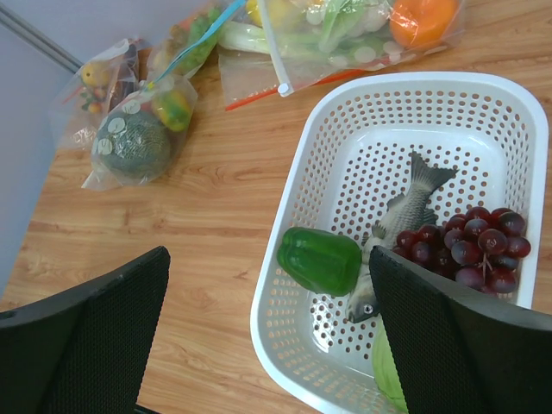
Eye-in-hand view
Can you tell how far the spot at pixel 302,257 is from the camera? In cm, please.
34.2 centimeters
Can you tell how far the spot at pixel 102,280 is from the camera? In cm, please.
9.9 centimeters
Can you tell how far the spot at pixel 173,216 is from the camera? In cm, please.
57.3 centimeters
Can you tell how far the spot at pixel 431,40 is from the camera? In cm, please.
42.4 centimeters
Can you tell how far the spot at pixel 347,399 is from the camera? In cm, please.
31.0 centimeters
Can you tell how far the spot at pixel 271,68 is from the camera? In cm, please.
52.3 centimeters
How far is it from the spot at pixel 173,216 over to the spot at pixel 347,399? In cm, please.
39.1 centimeters
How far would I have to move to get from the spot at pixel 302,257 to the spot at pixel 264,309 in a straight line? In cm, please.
7.4 centimeters
